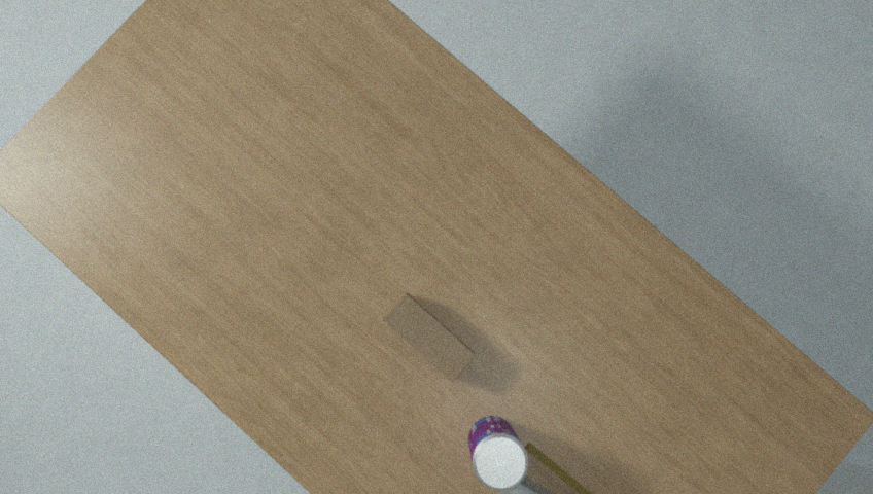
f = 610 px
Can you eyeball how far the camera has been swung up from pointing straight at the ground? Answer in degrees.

roughly 5 degrees

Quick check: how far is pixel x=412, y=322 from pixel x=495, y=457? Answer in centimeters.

roughly 20.0cm

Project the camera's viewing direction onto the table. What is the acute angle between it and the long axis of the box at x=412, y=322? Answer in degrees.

roughly 45 degrees

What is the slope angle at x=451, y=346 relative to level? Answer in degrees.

roughly 0 degrees

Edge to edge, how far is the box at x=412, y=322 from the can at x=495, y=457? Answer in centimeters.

roughly 6.7cm

